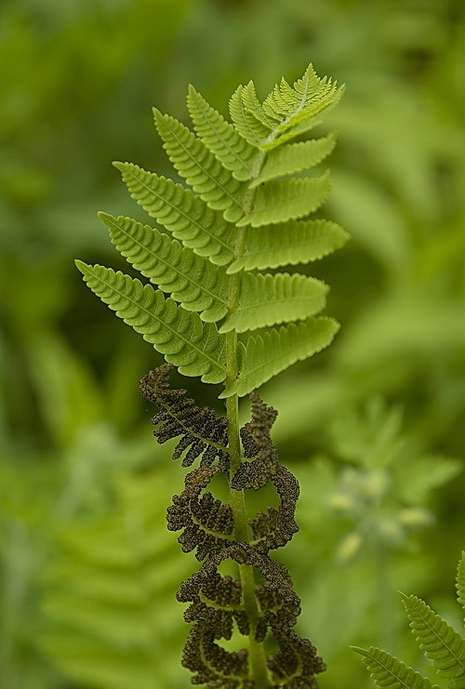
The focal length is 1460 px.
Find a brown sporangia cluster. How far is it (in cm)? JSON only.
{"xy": [221, 545], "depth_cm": 48.1}
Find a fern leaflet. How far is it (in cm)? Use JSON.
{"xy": [162, 323], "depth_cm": 48.0}
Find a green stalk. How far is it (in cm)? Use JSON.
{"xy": [237, 500], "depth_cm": 48.0}
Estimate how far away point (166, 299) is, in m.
0.482
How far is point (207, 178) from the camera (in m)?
0.493
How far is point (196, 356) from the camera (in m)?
0.487
